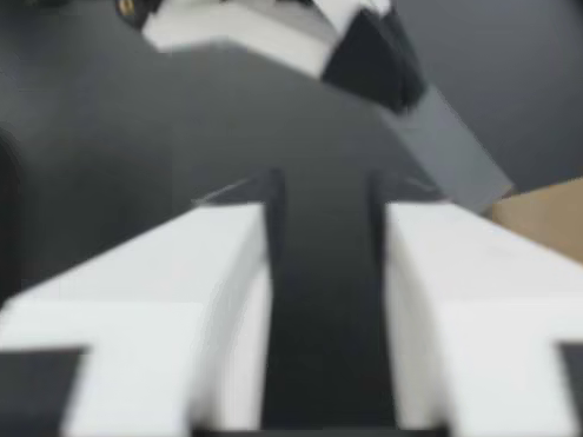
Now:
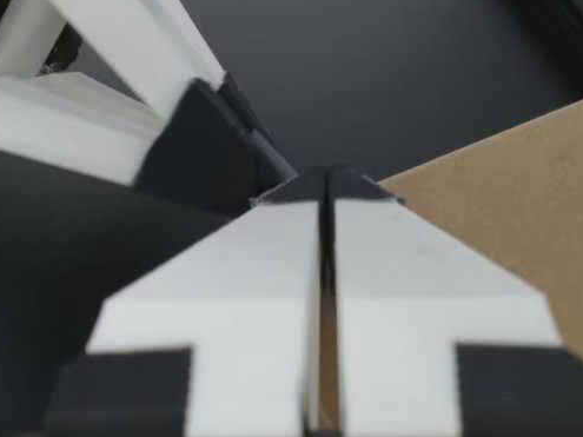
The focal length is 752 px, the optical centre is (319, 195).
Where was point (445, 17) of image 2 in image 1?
out of view
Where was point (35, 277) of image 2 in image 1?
[314, 255]
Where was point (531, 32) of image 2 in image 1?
out of view
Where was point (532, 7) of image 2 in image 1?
out of view
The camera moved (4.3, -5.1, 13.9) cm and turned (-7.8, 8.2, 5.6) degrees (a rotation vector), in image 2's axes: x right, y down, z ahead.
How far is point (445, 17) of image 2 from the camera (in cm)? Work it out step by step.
In image 1: out of view, so can't triangulate
Depth by eye ≈ 31.6 cm
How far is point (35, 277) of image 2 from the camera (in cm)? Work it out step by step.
In image 1: (314, 255)
Lens distortion: small
Without the rotation = (314, 255) rotated by (7.8, -8.2, -5.6) degrees = (207, 158)
Shift in x = 207 - 35 = 172 px
Pixels from centre = 207 - 319 = -112 px
Depth = (focal length × move right - pixels from centre × move ahead) / shift = (752 × 4.3 - (-112) × 13.9) / 172 = (3233.6 - (-1556.8)) / 172 = 4790.4 / 172 = 27.9 cm
